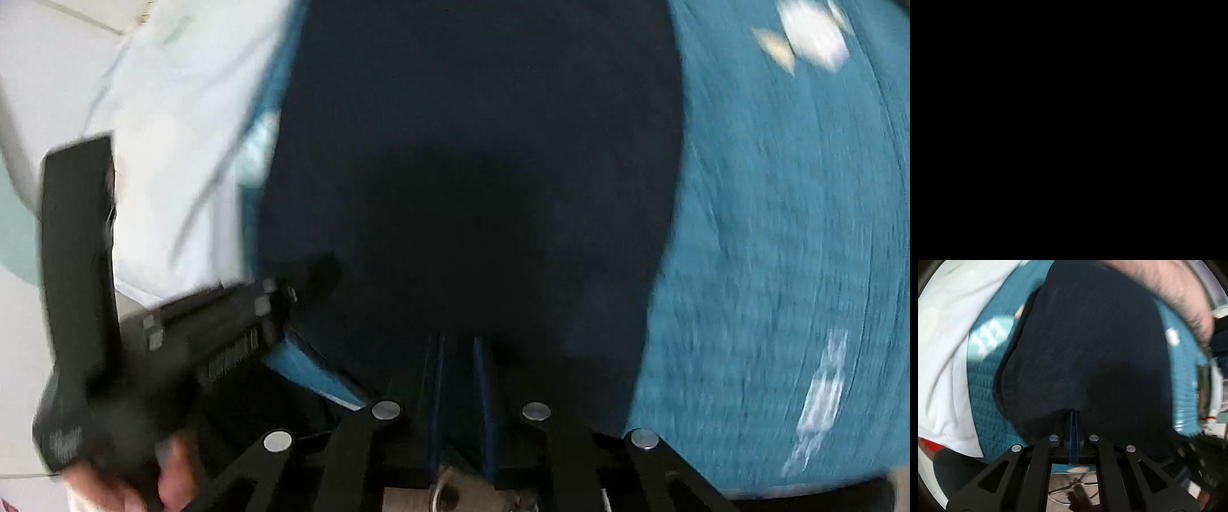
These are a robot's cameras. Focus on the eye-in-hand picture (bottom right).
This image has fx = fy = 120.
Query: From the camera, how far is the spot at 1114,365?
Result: Roughly 152 mm from the viewpoint.
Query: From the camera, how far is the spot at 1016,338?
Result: Roughly 146 mm from the viewpoint.
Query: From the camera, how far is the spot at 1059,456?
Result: Roughly 66 mm from the viewpoint.
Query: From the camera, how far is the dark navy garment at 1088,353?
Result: Roughly 150 mm from the viewpoint.
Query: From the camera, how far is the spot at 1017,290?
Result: Roughly 163 mm from the viewpoint.
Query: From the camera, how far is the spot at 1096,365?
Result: Roughly 149 mm from the viewpoint.
